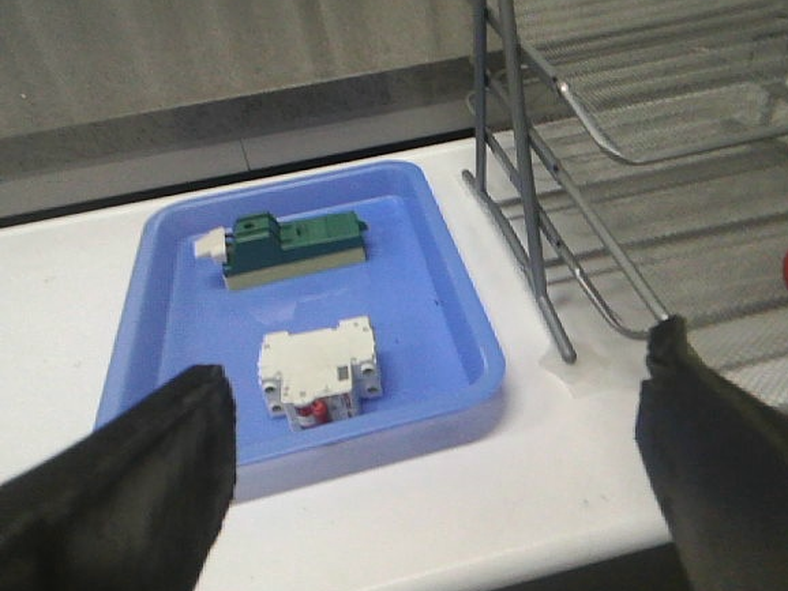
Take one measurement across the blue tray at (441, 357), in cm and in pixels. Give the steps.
Physical size ≈ 26.1 cm
Opposite edges: (115, 350), (471, 285)
Size in the image = √((471 − 115)² + (350 − 285)²) = 362 px
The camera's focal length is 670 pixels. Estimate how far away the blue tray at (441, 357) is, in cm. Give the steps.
Depth = focal length × physical size / size in the image = 670 × 26.1 / 362 = 48.3 cm
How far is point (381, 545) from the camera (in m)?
0.37
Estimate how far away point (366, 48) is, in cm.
75.1
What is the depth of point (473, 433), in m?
0.42
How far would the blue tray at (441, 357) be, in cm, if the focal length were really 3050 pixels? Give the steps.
Depth = focal length × physical size / size in the image = 3050 × 26.1 / 362 = 219.9 cm
